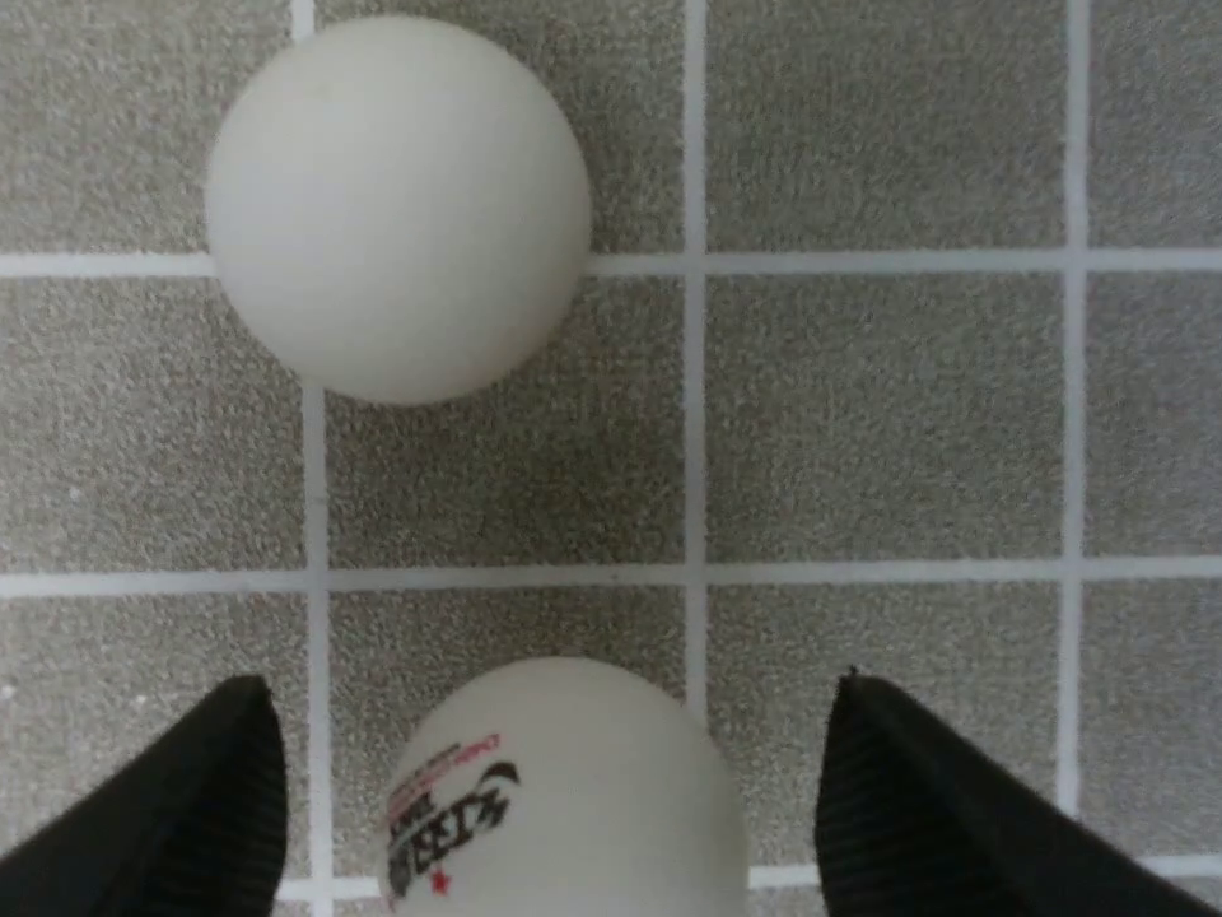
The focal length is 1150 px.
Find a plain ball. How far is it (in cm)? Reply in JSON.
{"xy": [396, 209], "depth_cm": 10.8}
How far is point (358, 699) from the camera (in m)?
0.14
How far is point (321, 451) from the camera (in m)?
0.14
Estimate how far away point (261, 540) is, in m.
0.14
